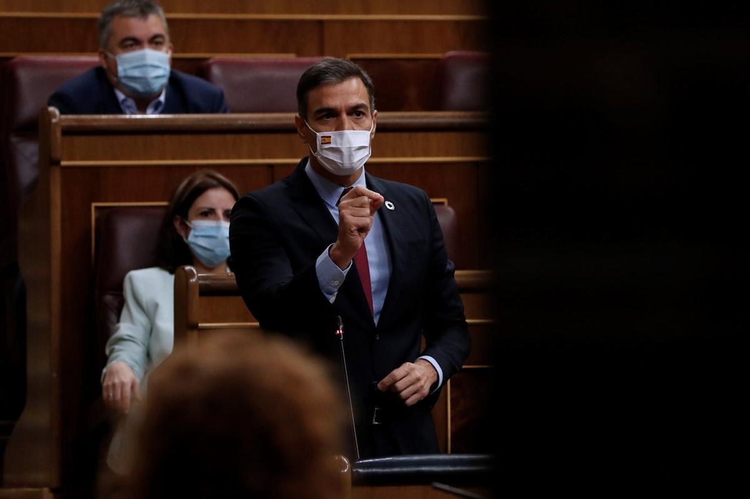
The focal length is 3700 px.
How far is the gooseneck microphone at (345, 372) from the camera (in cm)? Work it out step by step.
Opposite edges: (338, 315), (356, 460)
Actual size across the line of sight ≈ 29.0 cm
Size in pixels = √((356 - 338)² + (460 - 315)²) = 146 px
Distance from the camera = focal length · actual size / size in pixels = 3700 · 29.0 / 146 = 734.9 cm
